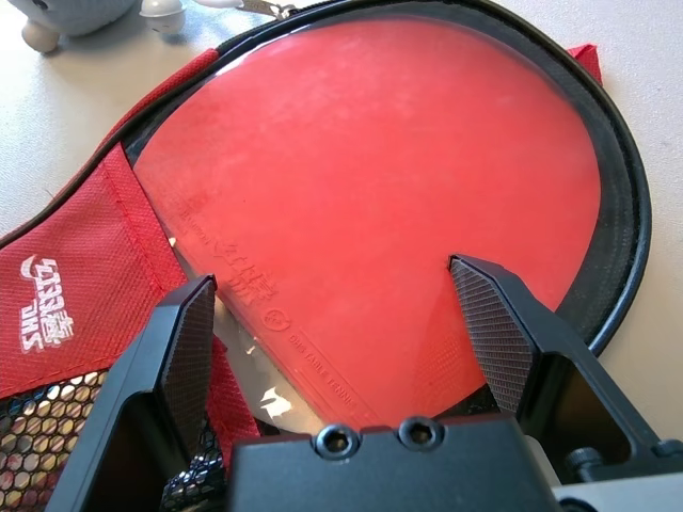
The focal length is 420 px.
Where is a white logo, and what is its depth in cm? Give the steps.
Position in the image: (53, 322)
Edges: (46, 259), (46, 345)
Size in pixels = 345 - 259 = 86 px
Physical size ~ 2.9 cm
Depth = focal length * physical size / size in pixels = 420 * 2.9 / 86 = 14.2 cm
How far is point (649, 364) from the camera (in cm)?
12.0
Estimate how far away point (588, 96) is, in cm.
14.4
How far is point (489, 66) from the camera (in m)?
0.148
